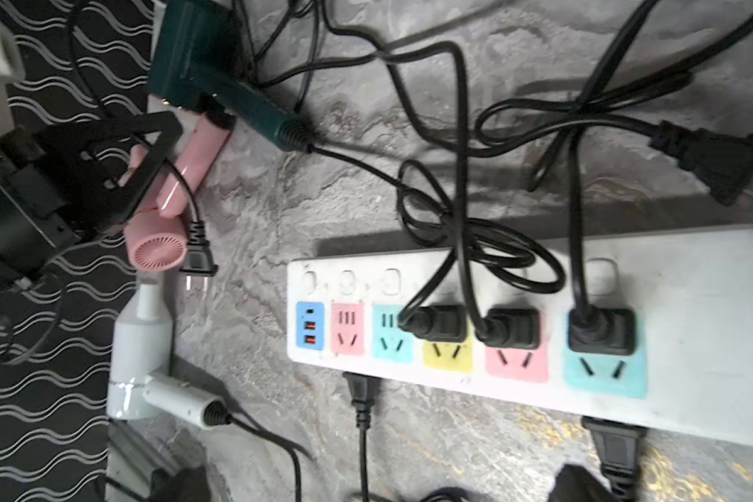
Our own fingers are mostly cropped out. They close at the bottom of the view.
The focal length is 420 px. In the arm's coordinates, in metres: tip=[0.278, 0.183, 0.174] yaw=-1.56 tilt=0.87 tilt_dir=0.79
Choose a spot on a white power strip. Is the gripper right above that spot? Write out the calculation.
White power strip: at (714, 342)
Going straight down, the gripper lands at: (574, 395)
Offset right in the picture ≈ 0.054 m
Offset up in the picture ≈ 0.026 m
Picture right, in the arm's axes = (cos(yaw), sin(yaw)) = (cos(-1.56), sin(-1.56)) = (0.011, -1.000)
Picture up, in the arm's axes = (-sin(yaw), cos(yaw)) = (1.000, 0.011)
Move = offset right · picture right + offset up · picture up = 0.054 · (0.011, -1.000) + 0.026 · (1.000, 0.011) = (0.027, -0.054) m
Target = tip + move = (0.278, 0.183) + (0.027, -0.054) = (0.305, 0.129) m
Length of the move = √(0.027² + (-0.054)²) = 0.060 m
Lined up (within 0.02 m)? 0.060 ≥ 0.02, so no
